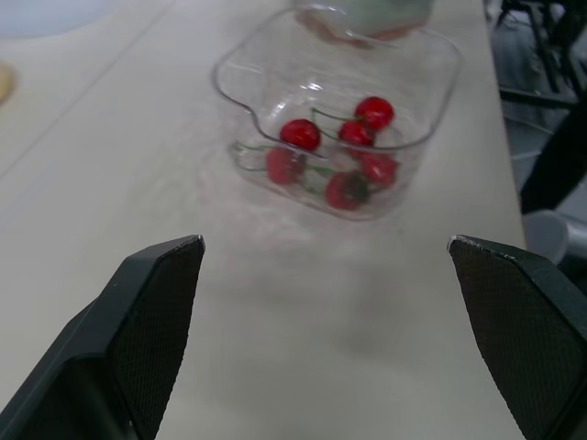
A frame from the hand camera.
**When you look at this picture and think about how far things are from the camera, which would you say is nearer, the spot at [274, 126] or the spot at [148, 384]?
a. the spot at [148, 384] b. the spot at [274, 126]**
a. the spot at [148, 384]

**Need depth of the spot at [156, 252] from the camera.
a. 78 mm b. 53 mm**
a. 78 mm

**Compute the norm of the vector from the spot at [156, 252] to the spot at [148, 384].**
26 mm

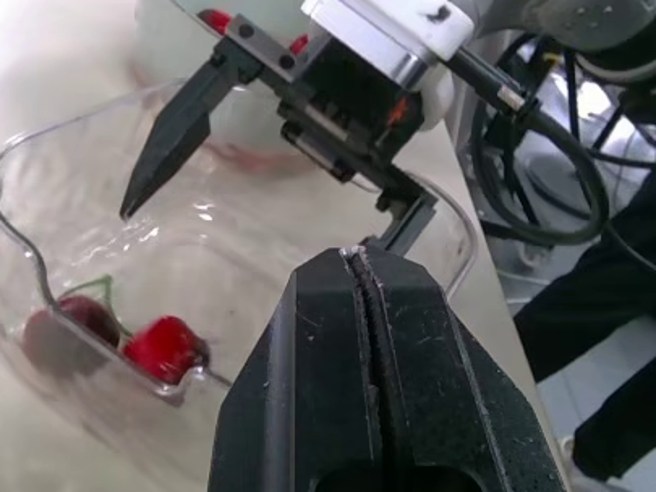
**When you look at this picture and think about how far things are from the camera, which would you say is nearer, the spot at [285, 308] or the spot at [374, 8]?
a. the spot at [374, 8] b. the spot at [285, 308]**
b. the spot at [285, 308]

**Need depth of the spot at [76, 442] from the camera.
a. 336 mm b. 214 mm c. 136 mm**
b. 214 mm

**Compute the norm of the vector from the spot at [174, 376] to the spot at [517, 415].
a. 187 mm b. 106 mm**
a. 187 mm

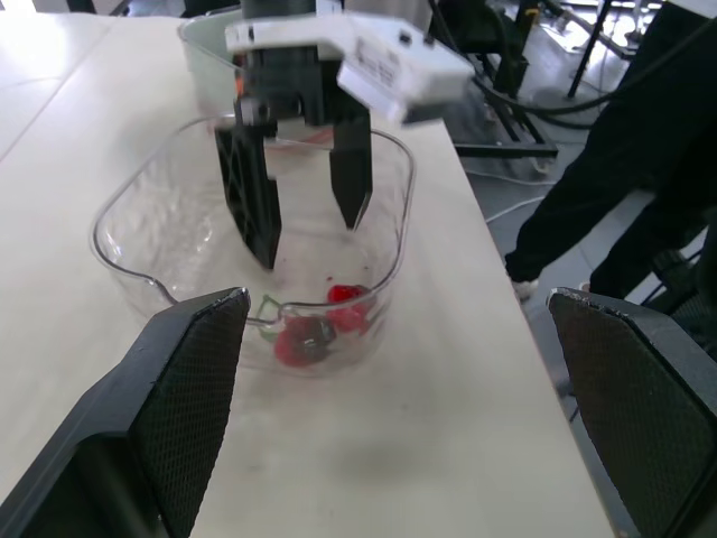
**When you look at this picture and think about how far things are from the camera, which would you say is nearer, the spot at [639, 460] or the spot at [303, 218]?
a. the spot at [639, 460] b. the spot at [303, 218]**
a. the spot at [639, 460]

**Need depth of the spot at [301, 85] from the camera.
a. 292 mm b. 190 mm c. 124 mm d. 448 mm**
b. 190 mm

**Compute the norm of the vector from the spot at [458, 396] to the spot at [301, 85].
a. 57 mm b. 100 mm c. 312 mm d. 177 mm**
d. 177 mm

